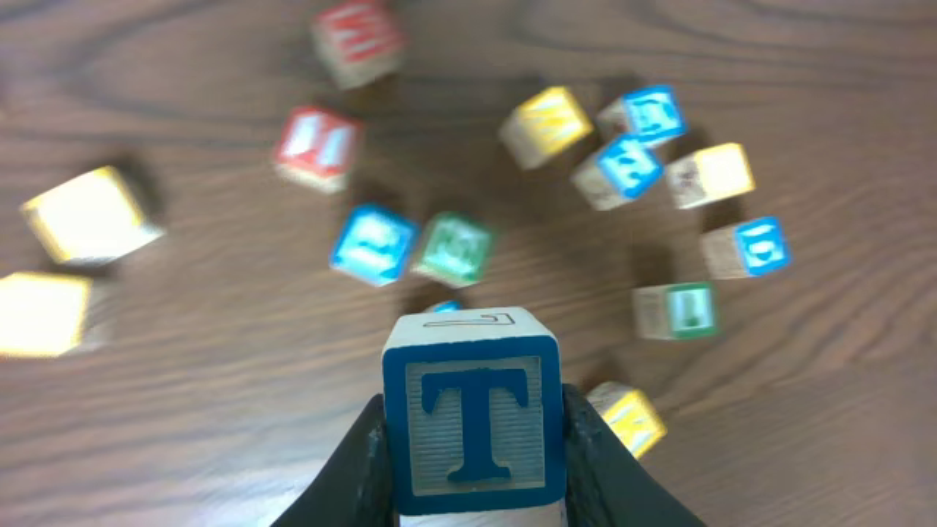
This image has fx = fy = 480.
width (the yellow cube @ (710, 174)) ... 3 centimetres
the red-lettered block @ (319, 144) depth estimate ... 23 centimetres
estimated depth of the blue-edged block @ (470, 360) ... 8 centimetres
the yellow cube @ (710, 174) distance from viewpoint ... 28 centimetres
